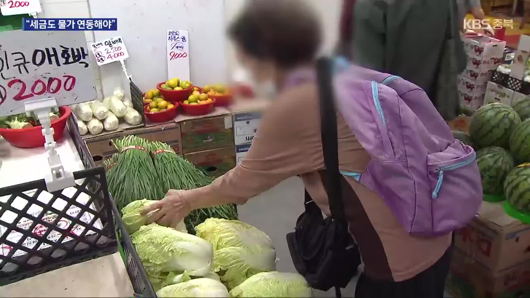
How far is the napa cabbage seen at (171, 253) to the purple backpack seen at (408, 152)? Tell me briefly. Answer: Best guess: 0.73 metres.
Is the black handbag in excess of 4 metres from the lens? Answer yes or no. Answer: No.
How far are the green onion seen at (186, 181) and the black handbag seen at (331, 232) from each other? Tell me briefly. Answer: roughly 0.69 metres
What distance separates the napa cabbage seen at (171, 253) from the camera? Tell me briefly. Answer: Roughly 2.03 metres.
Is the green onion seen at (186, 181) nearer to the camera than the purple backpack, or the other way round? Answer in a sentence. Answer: It looks like the purple backpack is nearer.
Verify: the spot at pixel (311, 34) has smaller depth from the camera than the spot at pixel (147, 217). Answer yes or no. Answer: Yes.
